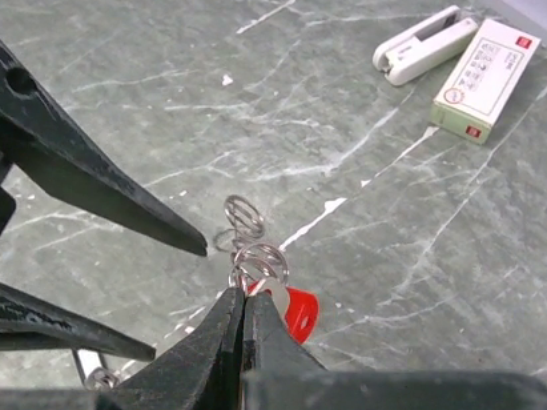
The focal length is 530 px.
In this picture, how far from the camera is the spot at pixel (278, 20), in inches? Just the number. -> 22.8
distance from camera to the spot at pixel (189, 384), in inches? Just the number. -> 3.1
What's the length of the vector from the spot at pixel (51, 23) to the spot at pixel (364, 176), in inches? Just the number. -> 15.6
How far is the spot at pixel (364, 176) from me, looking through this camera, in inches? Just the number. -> 18.8
